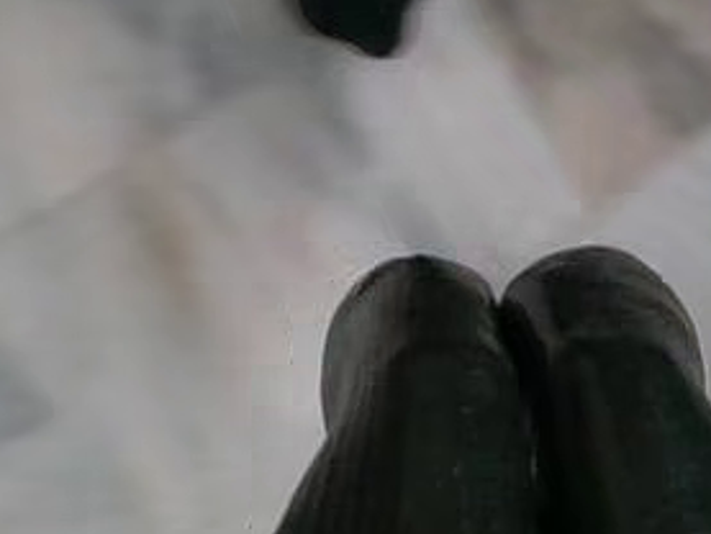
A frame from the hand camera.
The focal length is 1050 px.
<question>From where this photo was taken, how far away is the point at 247,124 in millimeters? Tell me briefly.</question>
<answer>893 mm.</answer>
<question>From where this photo was taken, how far away is the point at 227,296 in millimeters? Tell me briefly.</question>
<answer>Looks like 835 mm.</answer>
<question>How far from the camera would you say the point at 350,206 is in millimeters? Tell me briefly.</question>
<answer>Around 887 mm.</answer>
<question>Camera-to-point at 116,3 range in millimeters? Tell me briefly.</question>
<answer>907 mm, roughly.</answer>
<question>Give the depth of the point at 147,299 relative to the camera. I need it in millimeters. Tell me briefly.</question>
<answer>About 823 mm.</answer>
